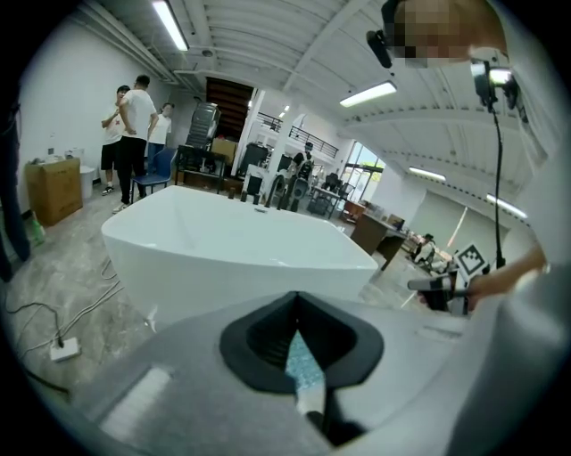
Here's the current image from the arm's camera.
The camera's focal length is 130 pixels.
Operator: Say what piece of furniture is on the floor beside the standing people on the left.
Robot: A blue chair is on the floor beside them.
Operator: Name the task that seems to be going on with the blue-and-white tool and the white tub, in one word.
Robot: Cleaning
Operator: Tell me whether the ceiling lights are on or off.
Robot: The ceiling lights are on.
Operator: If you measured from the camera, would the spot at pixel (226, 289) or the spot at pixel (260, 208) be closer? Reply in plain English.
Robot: Between the spot at pixel (226, 289) and the spot at pixel (260, 208), the one closer to the camera is the spot at pixel (226, 289).
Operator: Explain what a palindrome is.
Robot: A palindrome is a word or phrase that reads the same forwards and backwards, such as "level".
